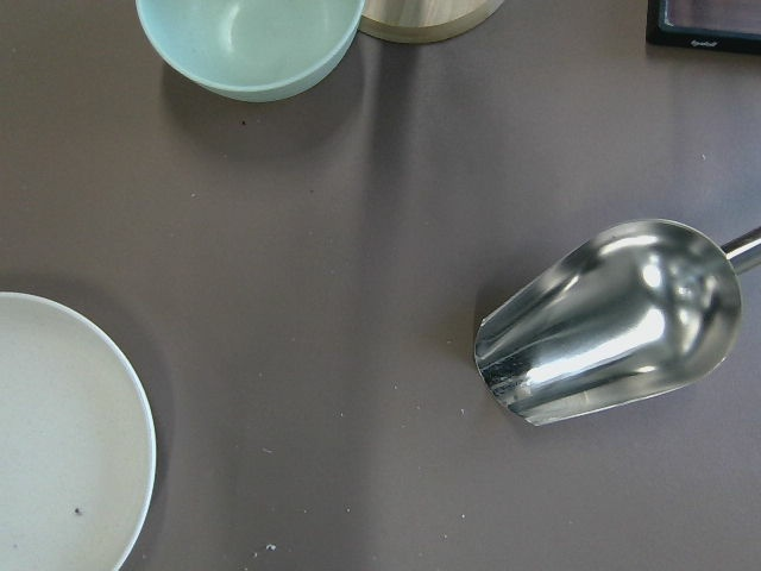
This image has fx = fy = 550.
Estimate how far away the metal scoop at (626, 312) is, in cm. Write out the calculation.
Real size ≈ 15.1 cm
Endpoints: (474, 355), (738, 282)
Size in the image = √((738 − 474)² + (355 − 282)²) = 274 px
Distance = focal length × real size ÷ size in the image = 550 × 15.1 ÷ 274 = 30.3 cm
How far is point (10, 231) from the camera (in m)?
0.364
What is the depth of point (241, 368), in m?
0.350
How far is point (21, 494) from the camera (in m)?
0.341
